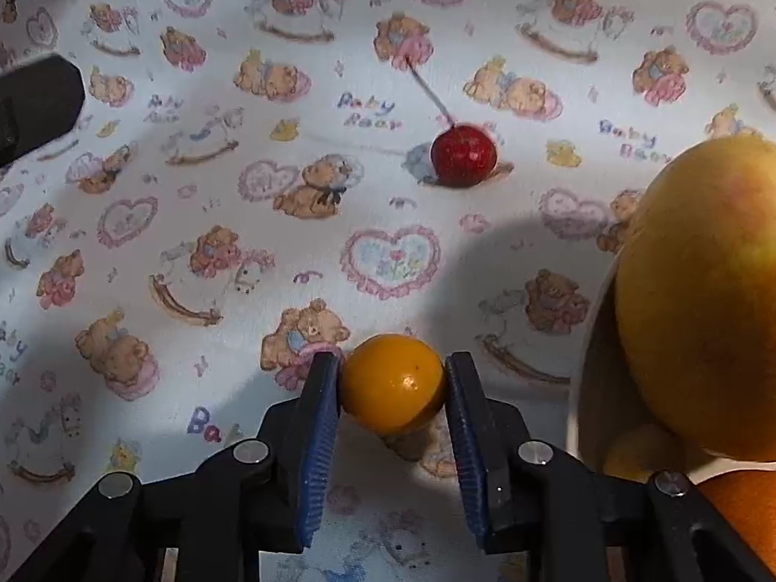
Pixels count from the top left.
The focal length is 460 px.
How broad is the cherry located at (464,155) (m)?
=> 0.03 metres
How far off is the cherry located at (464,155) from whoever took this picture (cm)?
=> 17 centimetres
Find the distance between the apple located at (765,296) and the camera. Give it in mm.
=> 63 millimetres
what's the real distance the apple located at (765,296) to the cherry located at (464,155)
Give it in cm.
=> 13 centimetres
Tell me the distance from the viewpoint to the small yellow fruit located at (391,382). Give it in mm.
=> 104 millimetres
